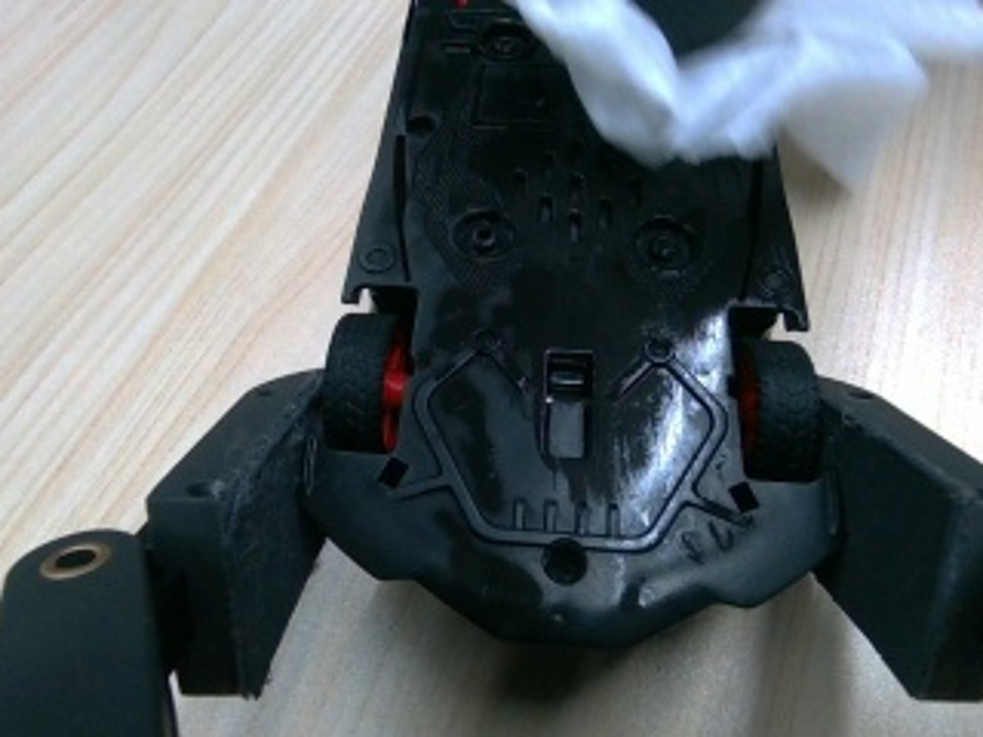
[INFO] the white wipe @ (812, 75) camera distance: 4.1 inches
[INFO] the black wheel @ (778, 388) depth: 3.1 inches
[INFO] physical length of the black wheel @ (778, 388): 0.7 inches
